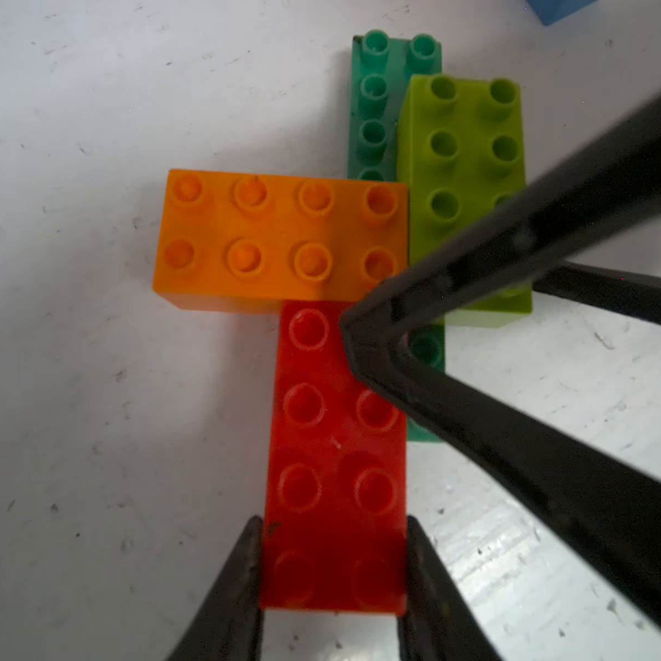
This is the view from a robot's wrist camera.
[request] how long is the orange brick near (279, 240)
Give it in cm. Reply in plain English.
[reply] It comes to about 6.3 centimeters.
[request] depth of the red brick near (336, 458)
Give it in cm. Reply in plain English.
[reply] About 8.5 centimeters.
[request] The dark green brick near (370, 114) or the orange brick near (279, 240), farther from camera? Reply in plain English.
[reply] I think the dark green brick.
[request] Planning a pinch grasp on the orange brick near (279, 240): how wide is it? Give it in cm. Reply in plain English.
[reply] I'd estimate 3.3 centimeters.
